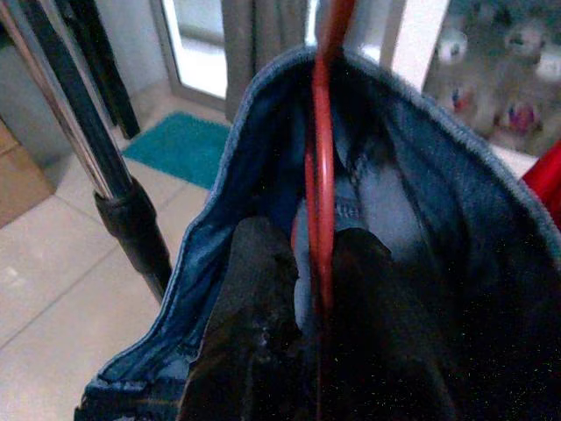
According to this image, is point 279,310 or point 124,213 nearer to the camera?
point 279,310

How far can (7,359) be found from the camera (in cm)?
85.3

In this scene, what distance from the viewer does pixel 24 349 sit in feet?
2.84

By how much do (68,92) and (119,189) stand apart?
66 mm

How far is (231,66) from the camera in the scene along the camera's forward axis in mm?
1070

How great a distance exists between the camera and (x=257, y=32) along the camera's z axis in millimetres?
966

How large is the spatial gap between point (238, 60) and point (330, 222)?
1058mm

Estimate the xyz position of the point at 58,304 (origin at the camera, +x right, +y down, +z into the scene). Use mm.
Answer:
(-588, 260, 931)

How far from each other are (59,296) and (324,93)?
109.1 centimetres

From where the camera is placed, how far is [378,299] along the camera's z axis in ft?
0.21

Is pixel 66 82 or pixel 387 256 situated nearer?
pixel 387 256

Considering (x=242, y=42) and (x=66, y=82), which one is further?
(x=242, y=42)

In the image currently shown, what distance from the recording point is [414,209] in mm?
106

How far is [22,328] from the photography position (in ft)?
2.94

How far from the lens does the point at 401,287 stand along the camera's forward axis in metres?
0.07

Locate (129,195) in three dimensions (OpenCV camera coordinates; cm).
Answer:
(-9.6, -0.7, 22.4)

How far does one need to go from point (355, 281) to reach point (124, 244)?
0.21m

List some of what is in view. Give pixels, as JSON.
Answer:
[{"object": "red hanger", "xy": [321, 167]}]
